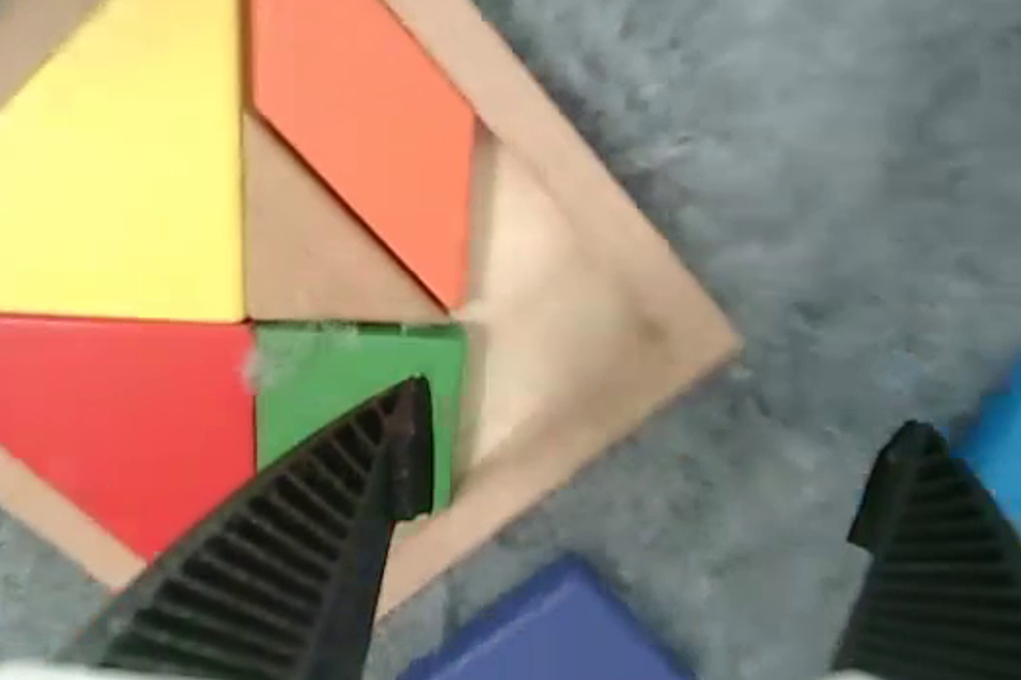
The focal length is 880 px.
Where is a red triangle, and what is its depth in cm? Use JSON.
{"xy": [73, 398], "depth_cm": 16.4}
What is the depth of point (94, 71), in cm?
15.0
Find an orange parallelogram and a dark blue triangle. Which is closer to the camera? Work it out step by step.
Orange parallelogram: at (357, 98), depth ≈ 15.3 cm
Dark blue triangle: at (548, 651), depth ≈ 19.1 cm
Comparison: 15.3 < 19.1
Closer to the camera: orange parallelogram
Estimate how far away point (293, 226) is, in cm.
16.1
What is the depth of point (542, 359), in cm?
17.4
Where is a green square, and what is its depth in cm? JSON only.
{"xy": [345, 378], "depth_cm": 16.7}
